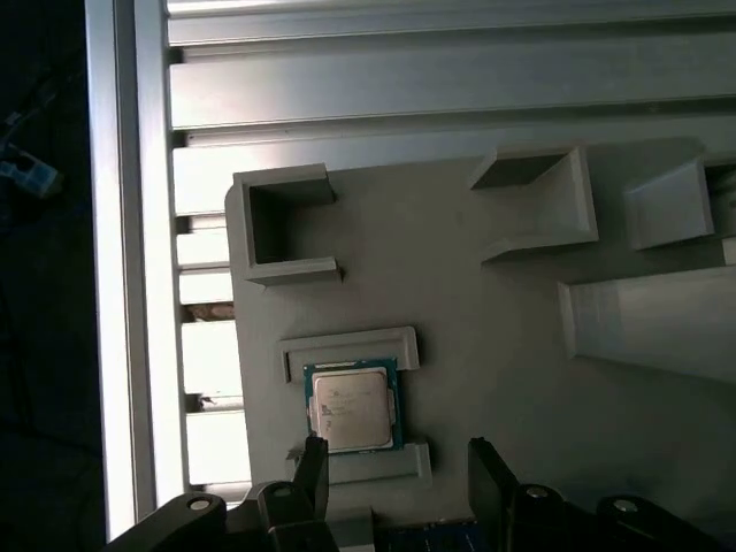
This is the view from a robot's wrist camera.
Need the farther of the surface at (194, 383) and the surface at (692, 183) from the camera. Answer in a sentence.
Of the surface at (194, 383) and the surface at (692, 183), the camera is farther from the surface at (194, 383).
Please estimate how far the surface at (212, 363) lies from the grey fixture tray located at (496, 344). Answer in a sentence.
A string stretched from the surface at (212, 363) to the grey fixture tray located at (496, 344) would measure 0.125 m.
How far apart, point to point, are the cpu located at (351, 406) and the surface at (194, 383)? Answer in a sentence.
A straight line from the cpu located at (351, 406) to the surface at (194, 383) would be 0.073 m long.
i need the depth for the cpu located at (351, 406)
Answer in a sentence.
The z-distance from the camera to the cpu located at (351, 406) is 0.181 m.
How far from the camera would you say the grey fixture tray located at (496, 344) is? Answer in a sentence.
The distance from the camera to the grey fixture tray located at (496, 344) is 0.196 m.
What's the camera depth reading for the surface at (342, 31)? Answer in a sentence.
From where the picture was taken, the surface at (342, 31) is about 0.210 m away.
What's the camera's distance to the surface at (176, 323)? Tell me briefly.
The surface at (176, 323) sits 0.202 m from the camera.
